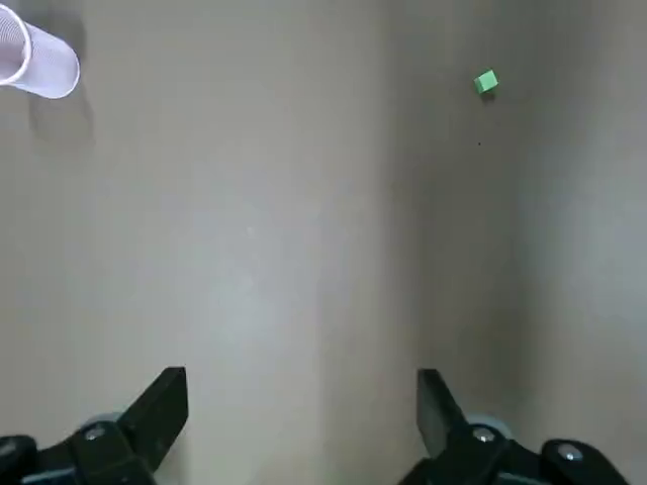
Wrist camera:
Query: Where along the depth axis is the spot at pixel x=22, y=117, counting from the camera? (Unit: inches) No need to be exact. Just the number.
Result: 22
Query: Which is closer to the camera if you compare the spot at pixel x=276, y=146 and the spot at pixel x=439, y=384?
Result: spot at pixel x=439, y=384
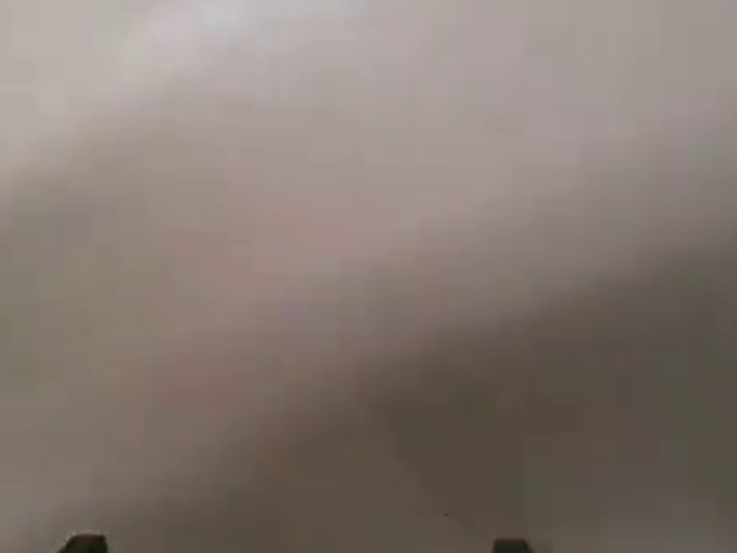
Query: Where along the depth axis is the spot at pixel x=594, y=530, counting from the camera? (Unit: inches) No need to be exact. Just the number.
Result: 12
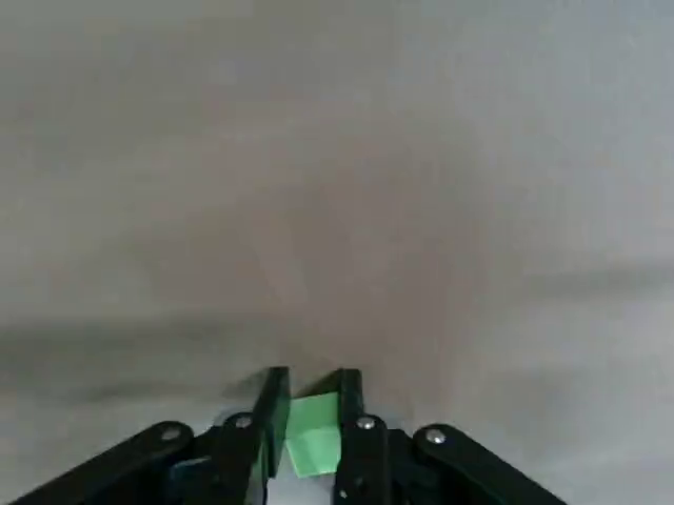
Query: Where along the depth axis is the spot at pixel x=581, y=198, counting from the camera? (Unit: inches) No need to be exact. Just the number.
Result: 5
